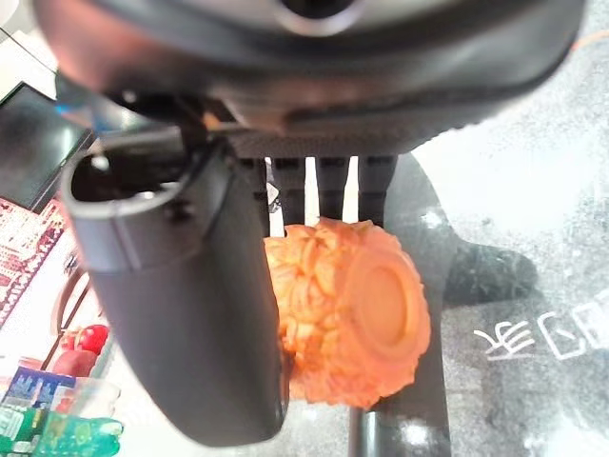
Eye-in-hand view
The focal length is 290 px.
depth check: pixel (146, 242) beyond pixel (577, 215)? Return a boolean. Answer: False
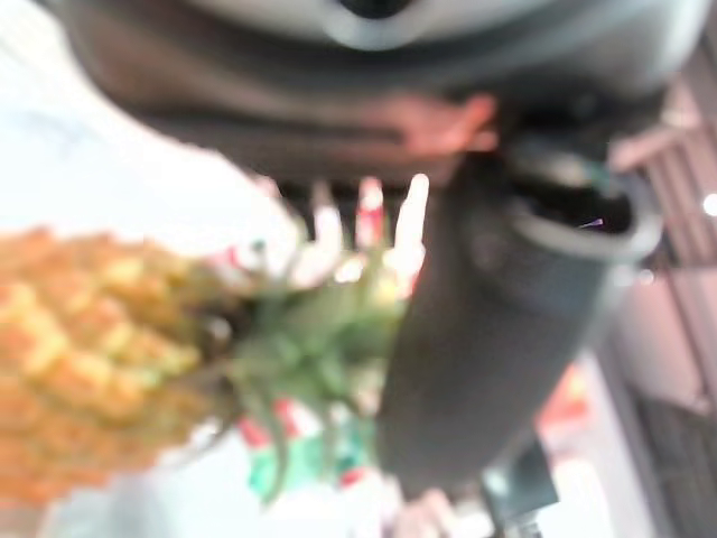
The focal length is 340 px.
depth check: pixel (303, 286) beyond pixel (514, 404)? Return a boolean. Answer: True
